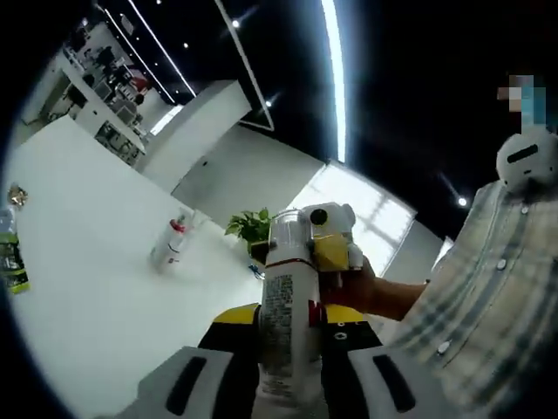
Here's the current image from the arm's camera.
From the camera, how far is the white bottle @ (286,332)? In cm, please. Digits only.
8.1
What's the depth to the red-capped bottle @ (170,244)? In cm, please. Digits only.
36.3
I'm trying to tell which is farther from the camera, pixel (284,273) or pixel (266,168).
pixel (266,168)
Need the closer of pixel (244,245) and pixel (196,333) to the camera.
pixel (196,333)
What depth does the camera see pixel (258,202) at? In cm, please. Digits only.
296.7
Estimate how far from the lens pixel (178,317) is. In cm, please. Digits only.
28.7
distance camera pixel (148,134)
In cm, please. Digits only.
308.3
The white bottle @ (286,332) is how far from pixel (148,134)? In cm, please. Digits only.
493.0
